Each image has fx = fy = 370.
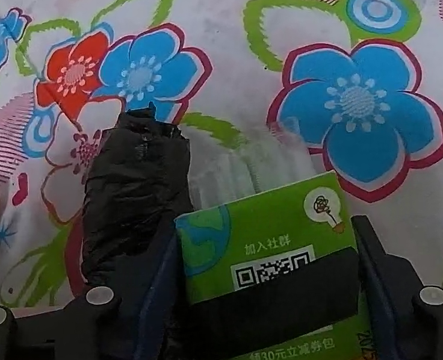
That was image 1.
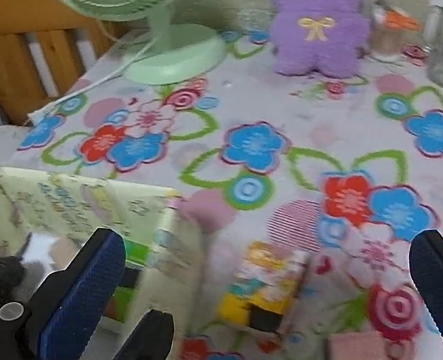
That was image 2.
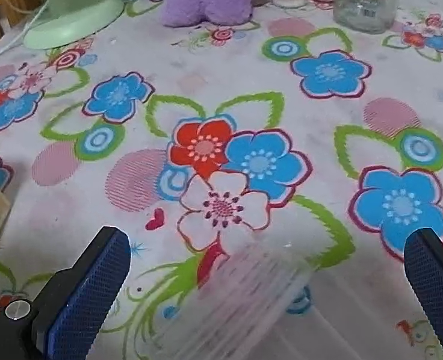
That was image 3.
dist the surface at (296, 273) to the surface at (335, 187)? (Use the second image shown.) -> 4.8 inches
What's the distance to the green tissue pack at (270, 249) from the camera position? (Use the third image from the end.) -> 4.0 inches
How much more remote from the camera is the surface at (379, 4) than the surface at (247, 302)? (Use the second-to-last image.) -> 9.0 inches
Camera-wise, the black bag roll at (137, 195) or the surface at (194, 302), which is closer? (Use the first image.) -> the surface at (194, 302)
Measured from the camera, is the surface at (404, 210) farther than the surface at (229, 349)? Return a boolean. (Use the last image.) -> true
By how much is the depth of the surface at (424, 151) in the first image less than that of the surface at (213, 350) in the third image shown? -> 2.5 inches
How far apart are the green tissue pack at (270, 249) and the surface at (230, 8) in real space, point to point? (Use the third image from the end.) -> 6.3 inches
